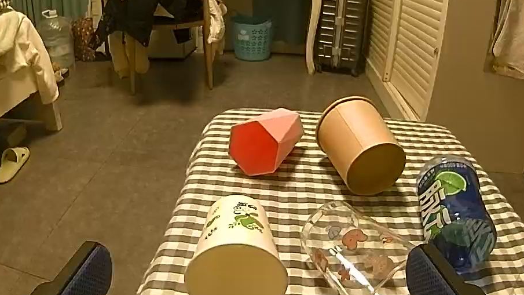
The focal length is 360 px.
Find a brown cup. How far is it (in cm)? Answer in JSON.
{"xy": [354, 135], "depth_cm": 37.3}
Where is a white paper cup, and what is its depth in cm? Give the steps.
Pixel: (235, 273)
Opposite edges: (198, 242), (287, 276)
Apparent span = √((287 − 198)² + (276 − 242)²) = 95 px
Real span ≈ 6.5 cm
Depth = focal length × real span / apparent span = 360 × 6.5 / 95 = 24.6 cm
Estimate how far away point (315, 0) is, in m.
2.179
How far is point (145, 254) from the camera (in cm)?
95.1
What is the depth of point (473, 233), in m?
0.260
